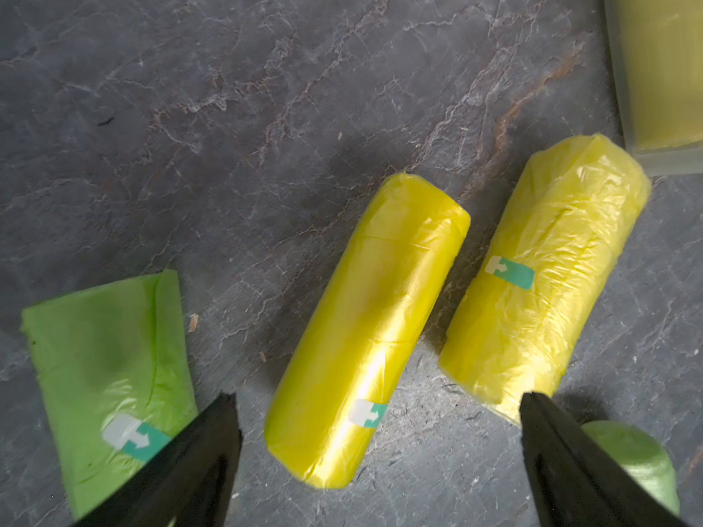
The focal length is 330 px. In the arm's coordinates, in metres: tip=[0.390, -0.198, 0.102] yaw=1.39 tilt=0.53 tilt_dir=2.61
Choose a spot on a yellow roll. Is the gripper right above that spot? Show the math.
Yellow roll: at (363, 331)
Going straight down, the gripper lands at: (354, 361)
Error right in the image ≈ 0.004 m
Error up in the image ≈ 0.011 m
Image right, in the arm's axes = (cos(yaw), sin(yaw)) = (cos(1.39), sin(1.39)) = (0.180, 0.984)
Image up, in the arm's axes = (-sin(yaw), cos(yaw)) = (-0.984, 0.180)
Move = error right * image right + error up * image up = 0.004 * (0.180, 0.984) + 0.011 * (-0.984, 0.180) = (-0.010, 0.006) m
Goal = tip + move = (0.390, -0.198) + (-0.010, 0.006) = (0.380, -0.192) m
Length of the move = sqrt((-0.010)^2 + 0.006^2) = 0.012 m
Lined up (within 0.02 m)? 0.012 < 0.02, so yes
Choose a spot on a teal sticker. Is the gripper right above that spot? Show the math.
Teal sticker: at (505, 269)
Going straight down, the gripper lands at: (354, 361)
Error right in the image ≈ 0.078 m
Error up in the image ≈ 0.034 m
Image right, in the arm's axes = (cos(yaw), sin(yaw)) = (cos(1.39), sin(1.39)) = (0.180, 0.984)
Image up, in the arm's axes = (-sin(yaw), cos(yaw)) = (-0.984, 0.180)
Move = error right * image right + error up * image up = 0.078 * (0.180, 0.984) + 0.034 * (-0.984, 0.180) = (-0.019, 0.083) m
Goal = tip + move = (0.390, -0.198) + (-0.019, 0.083) = (0.371, -0.115) m
Length of the move = sqrt((-0.019)^2 + 0.083^2) = 0.085 m
Lined up (within 0.02 m)? 0.085 >= 0.02, so no
